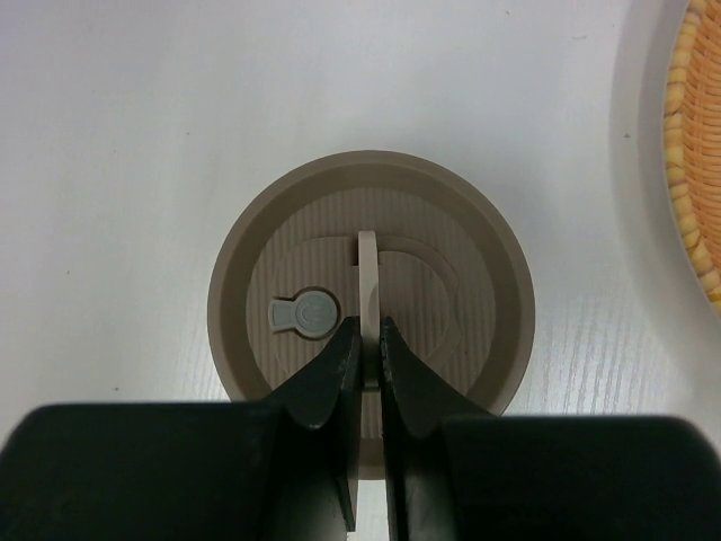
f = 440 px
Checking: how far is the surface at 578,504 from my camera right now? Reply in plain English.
The distance from the camera to the surface at 578,504 is 2.9 centimeters.
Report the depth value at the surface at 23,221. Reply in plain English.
Along the camera's viewing axis, the surface at 23,221 is 24.8 centimeters out.
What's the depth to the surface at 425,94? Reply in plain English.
The surface at 425,94 has a depth from the camera of 21.8 centimeters.
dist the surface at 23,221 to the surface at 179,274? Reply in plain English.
Between the surface at 23,221 and the surface at 179,274, the distance is 10.2 centimeters.
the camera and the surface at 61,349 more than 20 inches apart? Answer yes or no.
No.
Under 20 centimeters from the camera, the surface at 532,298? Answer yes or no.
Yes.
